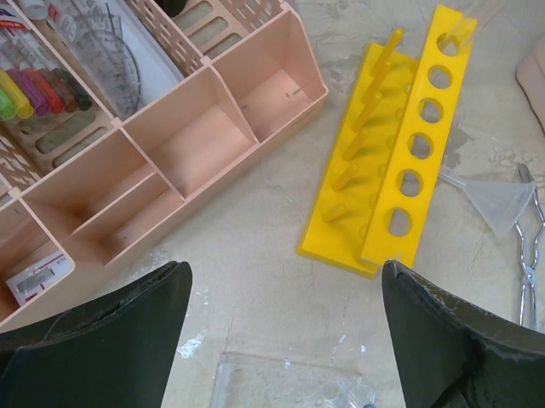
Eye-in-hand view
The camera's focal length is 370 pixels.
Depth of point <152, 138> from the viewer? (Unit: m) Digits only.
0.313

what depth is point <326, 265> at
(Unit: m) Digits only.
0.344

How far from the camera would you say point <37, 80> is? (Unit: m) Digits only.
0.311

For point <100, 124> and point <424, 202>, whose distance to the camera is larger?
point <100, 124>

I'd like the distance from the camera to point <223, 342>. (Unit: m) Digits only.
0.327

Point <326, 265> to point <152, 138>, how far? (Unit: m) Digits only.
0.190

